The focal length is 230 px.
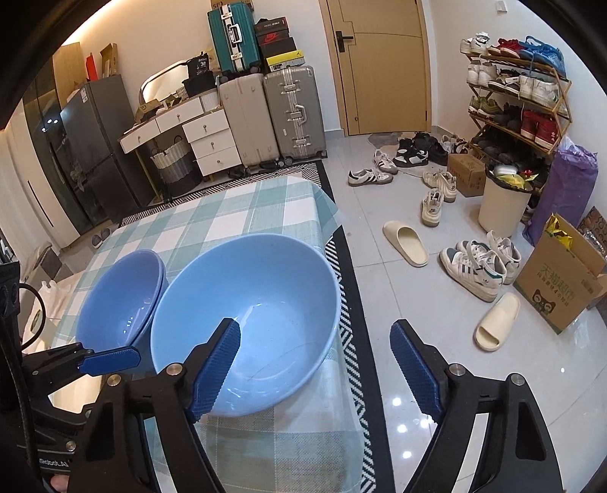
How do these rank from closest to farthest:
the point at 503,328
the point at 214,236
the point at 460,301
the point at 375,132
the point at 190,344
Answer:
the point at 190,344
the point at 214,236
the point at 503,328
the point at 460,301
the point at 375,132

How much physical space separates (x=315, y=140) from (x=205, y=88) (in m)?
1.034

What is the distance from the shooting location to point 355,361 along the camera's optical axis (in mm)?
676

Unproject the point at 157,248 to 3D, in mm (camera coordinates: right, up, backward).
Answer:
(-364, 31, -452)

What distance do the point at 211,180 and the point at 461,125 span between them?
2.419 metres

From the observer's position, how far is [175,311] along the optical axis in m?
0.214

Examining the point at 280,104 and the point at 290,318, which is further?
the point at 280,104

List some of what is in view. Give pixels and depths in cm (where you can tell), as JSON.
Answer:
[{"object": "light blue bowl", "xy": [258, 303], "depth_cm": 27.2}, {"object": "bin", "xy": [501, 205], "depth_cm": 80.1}, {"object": "cardboard box", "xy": [562, 281]}, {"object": "periwinkle bowl", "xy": [118, 300], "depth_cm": 26.7}, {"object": "cream plate", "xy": [72, 394]}]

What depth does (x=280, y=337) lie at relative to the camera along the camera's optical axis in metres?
0.249

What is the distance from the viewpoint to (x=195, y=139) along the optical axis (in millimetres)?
1551

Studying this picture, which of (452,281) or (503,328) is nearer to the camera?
(503,328)

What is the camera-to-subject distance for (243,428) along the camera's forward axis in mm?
193

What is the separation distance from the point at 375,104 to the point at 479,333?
2.258 meters

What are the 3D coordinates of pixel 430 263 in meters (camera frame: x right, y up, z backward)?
(0.508, -0.007, -0.918)

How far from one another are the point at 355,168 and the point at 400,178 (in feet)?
1.175

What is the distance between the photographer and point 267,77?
1.291 meters

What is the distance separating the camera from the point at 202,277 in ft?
0.806

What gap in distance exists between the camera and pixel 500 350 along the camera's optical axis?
587mm
